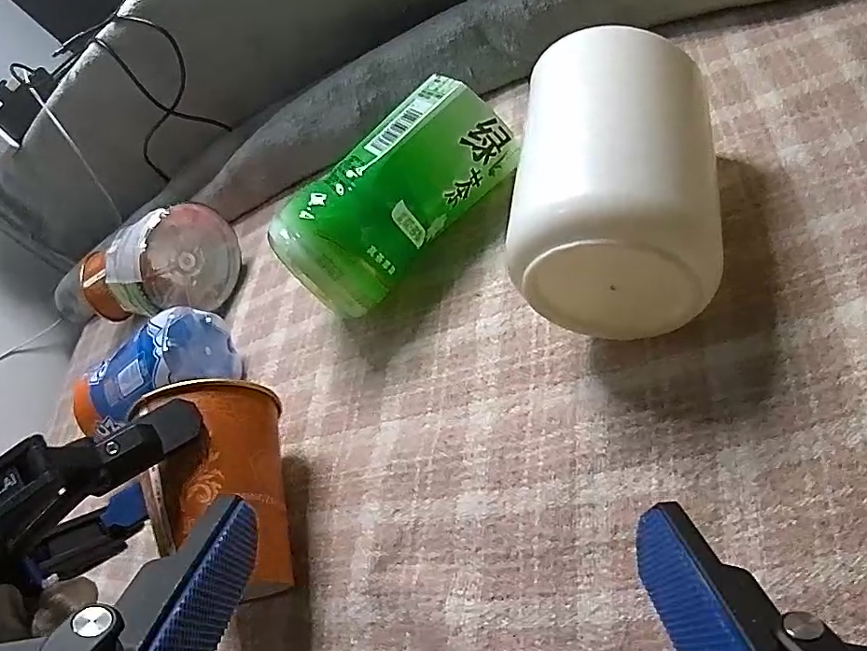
**Question:** Is the green bottle at x=347, y=233 less than 28 millimetres wide from edge to edge?
[1] No
[2] Yes
**Answer:** 1

**Question:** To end up at the white jar at x=612, y=233, should the green bottle at x=347, y=233 be nudged left or right?
[1] left
[2] right
**Answer:** 2

**Question:** the move from the white jar at x=612, y=233 to the cup at x=239, y=415 in camera left/right, up/down, forward/back?
[1] left by 129 millimetres; down by 58 millimetres; forward by 75 millimetres
[2] right by 129 millimetres; down by 58 millimetres; forward by 75 millimetres
[3] left by 129 millimetres; up by 58 millimetres; forward by 75 millimetres
[4] right by 129 millimetres; up by 58 millimetres; forward by 75 millimetres
**Answer:** 1

**Question:** Tell me whether the white jar at x=612, y=233 has to head closer to the camera or farther from the camera to reach the green bottle at x=347, y=233.
[1] closer
[2] farther
**Answer:** 2

**Question:** The cup at x=239, y=415 stays where it is. Does the green bottle at x=347, y=233 need to move up or down in the image to get there?
[1] down
[2] up
**Answer:** 1

